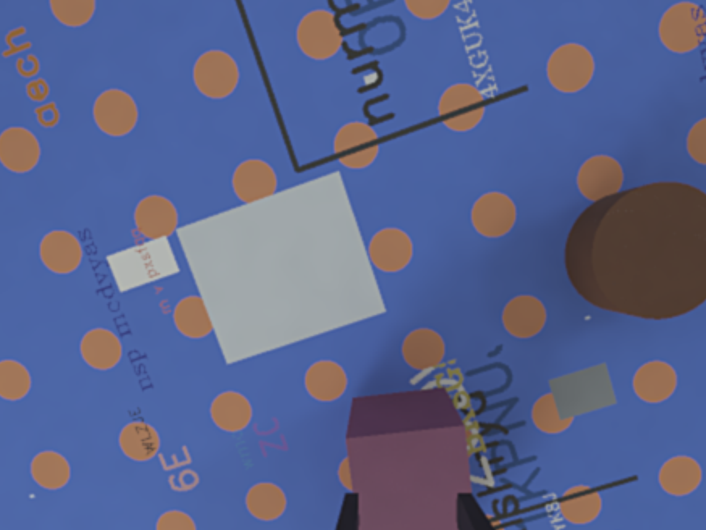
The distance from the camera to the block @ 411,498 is 0.168 m.
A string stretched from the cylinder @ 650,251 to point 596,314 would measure 0.043 m.
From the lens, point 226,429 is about 0.226 m away.
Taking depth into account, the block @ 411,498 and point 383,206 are 0.137 m apart.
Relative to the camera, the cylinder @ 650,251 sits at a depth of 0.185 m.
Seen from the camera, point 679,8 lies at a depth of 0.211 m.
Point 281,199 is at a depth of 0.222 m.
